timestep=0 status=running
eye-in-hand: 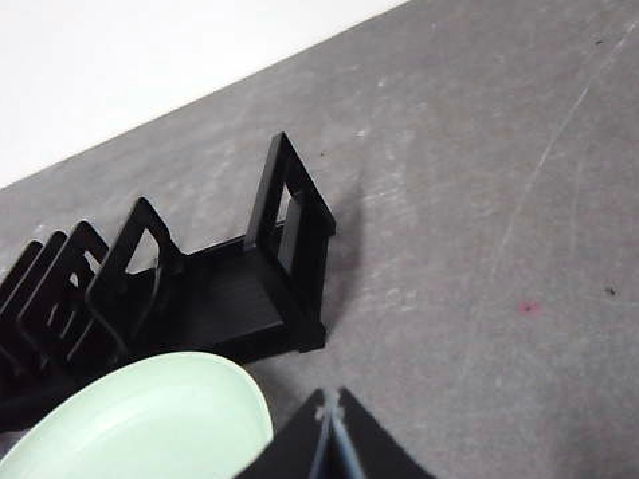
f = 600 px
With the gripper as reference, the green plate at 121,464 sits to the left.
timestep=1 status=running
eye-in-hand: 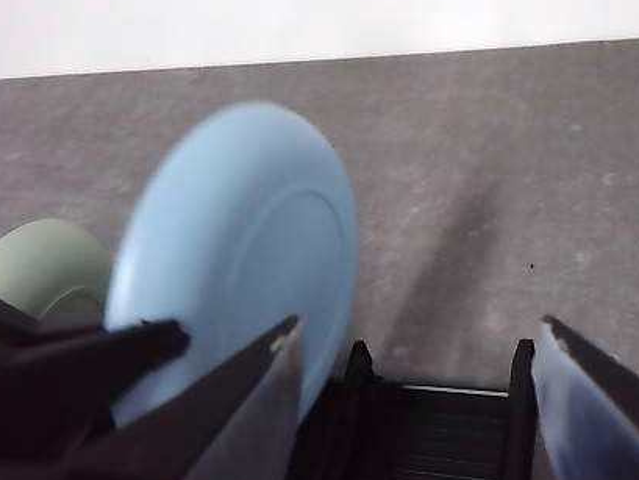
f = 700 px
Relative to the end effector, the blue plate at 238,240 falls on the left.
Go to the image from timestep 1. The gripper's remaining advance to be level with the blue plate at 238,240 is 7.0 in.
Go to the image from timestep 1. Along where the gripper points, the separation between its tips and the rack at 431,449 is 10.3 in.
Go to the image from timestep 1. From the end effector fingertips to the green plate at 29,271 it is 14.5 in.
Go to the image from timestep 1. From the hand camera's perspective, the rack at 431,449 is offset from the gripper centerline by 10.0 in down.
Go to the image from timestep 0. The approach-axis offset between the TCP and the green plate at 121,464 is 5.5 in.
